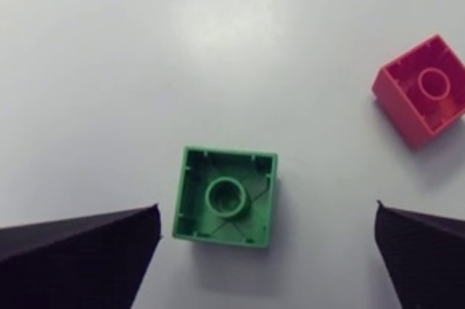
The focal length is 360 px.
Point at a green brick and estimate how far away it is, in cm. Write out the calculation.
Position in the image: (226, 185)
Edge pixels: (178, 191), (273, 201)
Size in the image = sqrt((273 - 178)**2 + (201 - 191)**2) = 96 px
True size ~ 3.3 cm
Distance from the camera = focal length * true size / size in the image = 360 * 3.3 / 96 = 12.4 cm
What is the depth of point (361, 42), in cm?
15.7
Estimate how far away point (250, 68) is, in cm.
15.6
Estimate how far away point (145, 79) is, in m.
0.16
